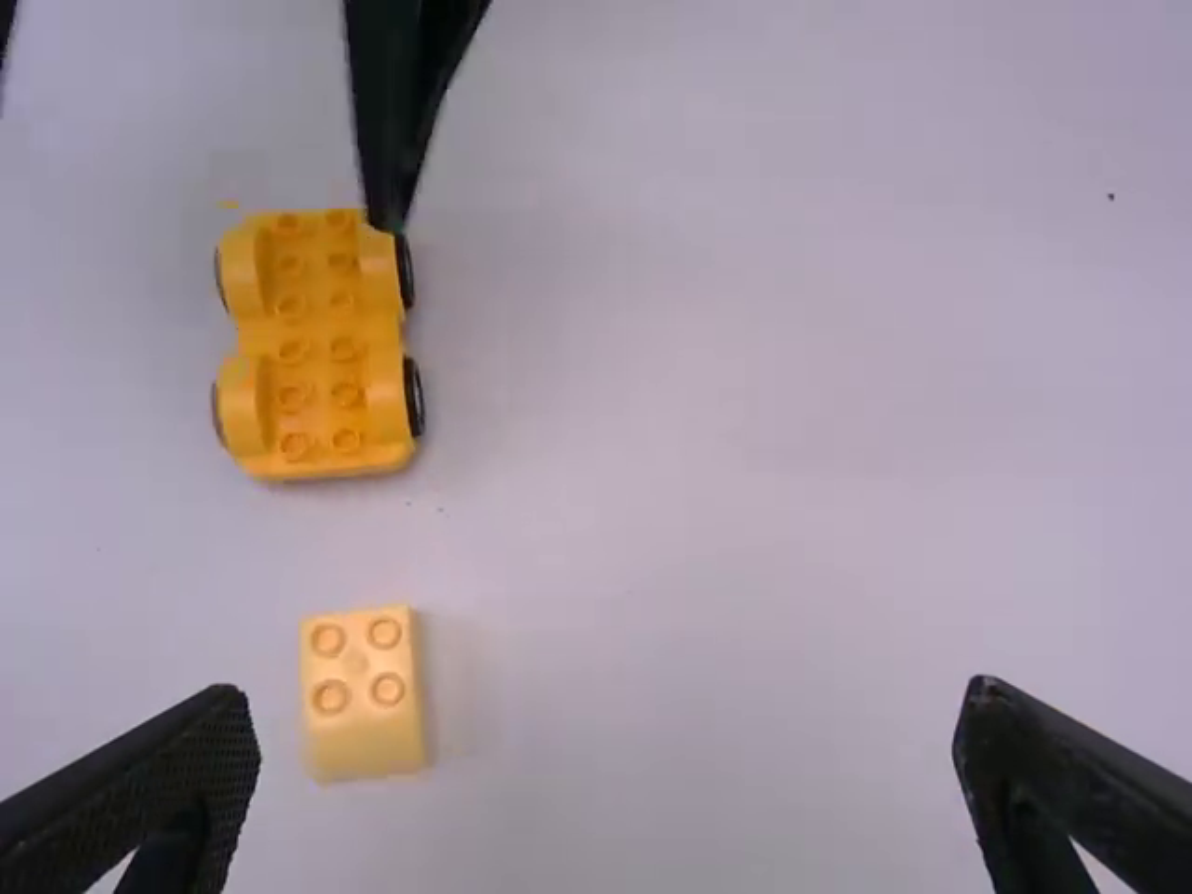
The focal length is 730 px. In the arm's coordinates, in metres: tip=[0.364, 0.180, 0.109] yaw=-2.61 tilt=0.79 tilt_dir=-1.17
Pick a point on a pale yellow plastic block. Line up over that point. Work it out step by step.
Pale yellow plastic block: at (362, 688)
Going straight down, the gripper lands at: (545, 713)
Offset right in the image ≈ -0.054 m
Offset up in the image ≈ 0.007 m
Image right, in the arm's axes = (cos(yaw), sin(yaw)) = (cos(-2.61), sin(-2.61)) = (-0.862, -0.507)
Image up, in the arm's axes = (-sin(yaw), cos(yaw)) = (0.507, -0.862)
Move = offset right × image right + offset up × image up = -0.054 × (-0.862, -0.507) + 0.007 × (0.507, -0.862) = (0.050, 0.021) m
Goal = tip + move = (0.364, 0.180) + (0.050, 0.021) = (0.414, 0.201) m
Distance to move = √(0.050² + 0.021²) = 0.054 m
Lined up before the move (within 0.02 m)? 0.054 ≥ 0.02, so no
